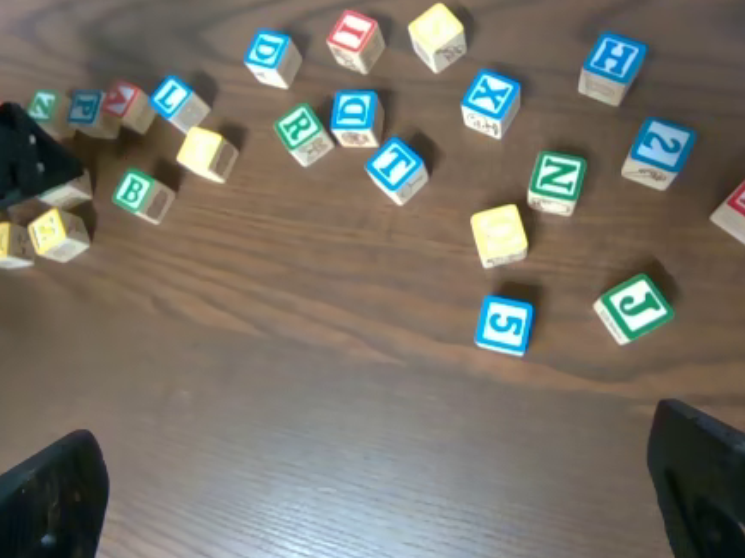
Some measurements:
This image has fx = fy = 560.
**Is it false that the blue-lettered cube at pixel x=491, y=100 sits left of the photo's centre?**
yes

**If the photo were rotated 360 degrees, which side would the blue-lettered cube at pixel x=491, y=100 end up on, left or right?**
right

